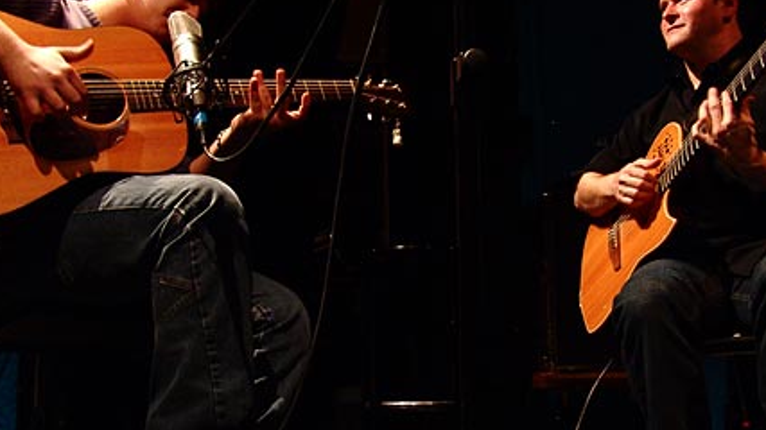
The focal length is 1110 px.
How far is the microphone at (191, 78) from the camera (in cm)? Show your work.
Edge pixels: (183, 11), (201, 144)
Actual size across the line of sight ≈ 22.7 cm
Size in pixels = √((201 − 183)² + (144 − 11)²) = 134 px
Distance from the camera = focal length × actual size ÷ size in pixels = 1110 × 22.7 ÷ 134 = 188.0 cm
